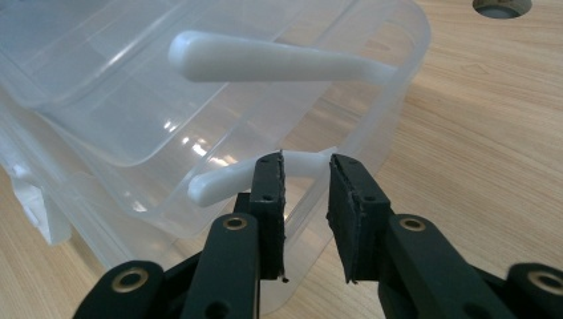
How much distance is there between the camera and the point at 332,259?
0.623 ft

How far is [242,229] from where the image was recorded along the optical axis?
0.069 meters

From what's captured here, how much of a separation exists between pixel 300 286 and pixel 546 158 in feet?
0.623

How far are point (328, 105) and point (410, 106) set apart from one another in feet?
0.226

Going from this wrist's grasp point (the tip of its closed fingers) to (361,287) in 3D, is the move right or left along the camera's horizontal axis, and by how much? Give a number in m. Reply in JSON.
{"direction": "right", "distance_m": 0.041}

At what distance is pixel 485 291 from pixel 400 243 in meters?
0.017

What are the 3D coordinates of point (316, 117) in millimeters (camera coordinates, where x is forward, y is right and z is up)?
(254, 31, 36)

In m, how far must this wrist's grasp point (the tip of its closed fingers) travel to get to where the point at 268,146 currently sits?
0.135

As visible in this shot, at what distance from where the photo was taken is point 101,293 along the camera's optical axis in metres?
0.053

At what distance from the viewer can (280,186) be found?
0.277 feet

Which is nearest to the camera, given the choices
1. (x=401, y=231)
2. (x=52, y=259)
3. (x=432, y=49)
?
(x=401, y=231)

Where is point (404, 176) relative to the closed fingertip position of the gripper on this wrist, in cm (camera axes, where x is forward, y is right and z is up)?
(9.9, 8.2, -0.6)

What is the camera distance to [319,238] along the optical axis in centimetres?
18.7

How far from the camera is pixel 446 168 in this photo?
0.208 meters

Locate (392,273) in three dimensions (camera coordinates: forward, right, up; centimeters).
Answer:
(6.9, 2.7, -2.7)

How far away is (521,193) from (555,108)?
0.272 ft

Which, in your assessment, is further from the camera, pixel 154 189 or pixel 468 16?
pixel 468 16

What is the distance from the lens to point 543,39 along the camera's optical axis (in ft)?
0.834

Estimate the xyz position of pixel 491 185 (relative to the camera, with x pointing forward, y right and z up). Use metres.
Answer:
(0.195, 0.144, -0.018)

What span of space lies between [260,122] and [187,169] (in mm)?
76

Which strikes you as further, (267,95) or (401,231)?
(267,95)

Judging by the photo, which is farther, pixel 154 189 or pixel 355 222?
pixel 154 189

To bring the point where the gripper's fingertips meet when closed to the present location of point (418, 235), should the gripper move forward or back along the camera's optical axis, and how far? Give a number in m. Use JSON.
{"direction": "back", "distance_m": 0.047}

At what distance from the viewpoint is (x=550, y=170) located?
0.193m

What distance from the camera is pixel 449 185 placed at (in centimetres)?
20.1

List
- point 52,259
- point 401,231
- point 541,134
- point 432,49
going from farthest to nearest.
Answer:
point 432,49, point 52,259, point 541,134, point 401,231

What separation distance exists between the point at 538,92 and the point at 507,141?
5.7cm
